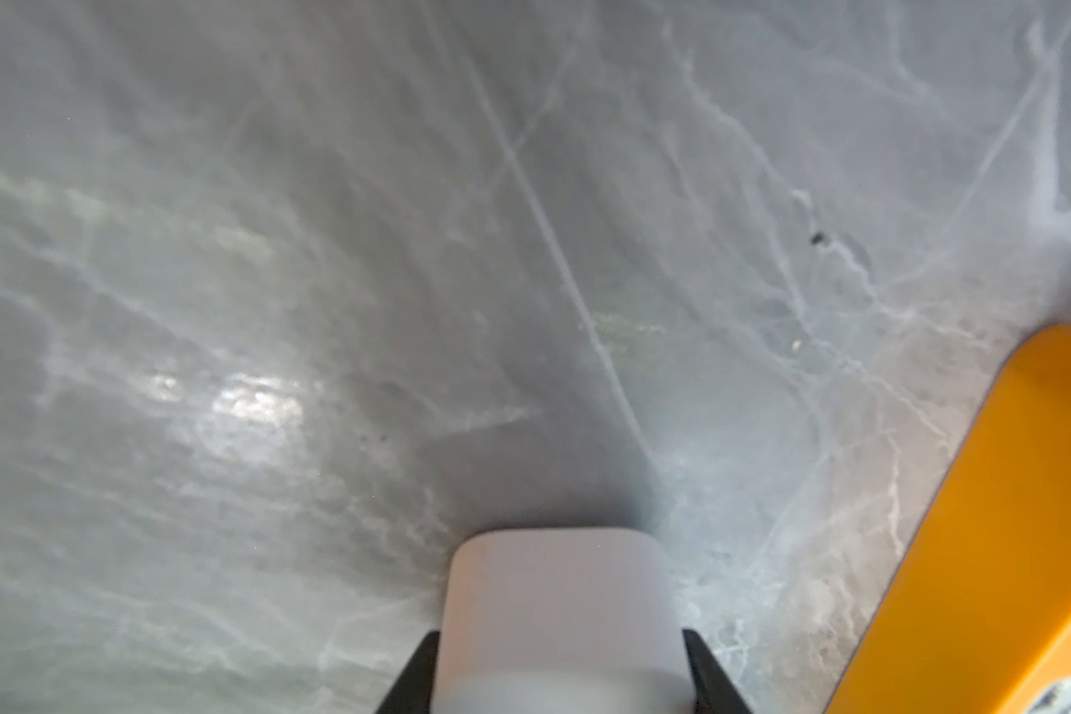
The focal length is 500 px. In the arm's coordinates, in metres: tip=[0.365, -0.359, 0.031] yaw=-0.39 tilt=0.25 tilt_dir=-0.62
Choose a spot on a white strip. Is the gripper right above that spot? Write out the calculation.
White strip: pixel (555, 607)
Spot straight below the gripper: (565, 657)
Offset right in the picture ~ -0.003 m
Offset up in the picture ~ 0.023 m
Picture right, in the arm's axes = (cos(yaw), sin(yaw)) = (cos(-0.39), sin(-0.39)) = (0.925, -0.380)
Picture up, in the arm's axes = (-sin(yaw), cos(yaw)) = (0.380, 0.925)
Move = offset right * picture right + offset up * picture up = -0.003 * (0.925, -0.380) + 0.023 * (0.380, 0.925) = (0.006, 0.022) m
Goal = tip + move = (0.365, -0.359) + (0.006, 0.022) = (0.371, -0.337) m
Distance to move = sqrt(0.006**2 + 0.022**2) = 0.023 m
Lined up (within 0.02 m)? 0.023 >= 0.02, so no
